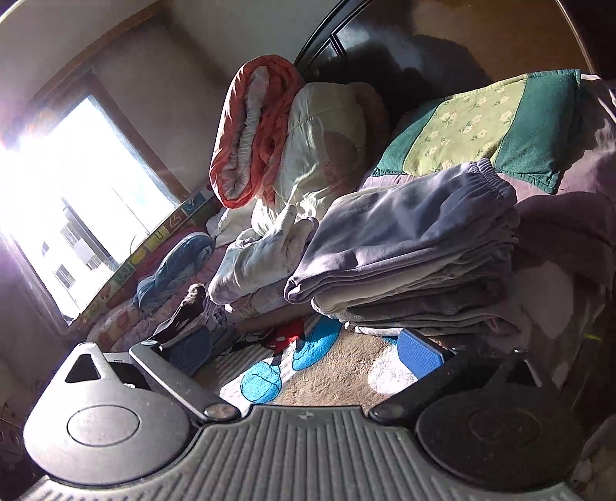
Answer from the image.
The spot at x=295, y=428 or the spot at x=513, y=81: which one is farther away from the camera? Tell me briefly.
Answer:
Probably the spot at x=513, y=81.
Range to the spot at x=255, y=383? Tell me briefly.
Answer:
Depth: 44.3 centimetres.
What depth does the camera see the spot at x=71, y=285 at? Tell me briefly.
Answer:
Its depth is about 159.1 centimetres.
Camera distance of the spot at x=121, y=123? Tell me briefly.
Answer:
Roughly 154.1 centimetres.
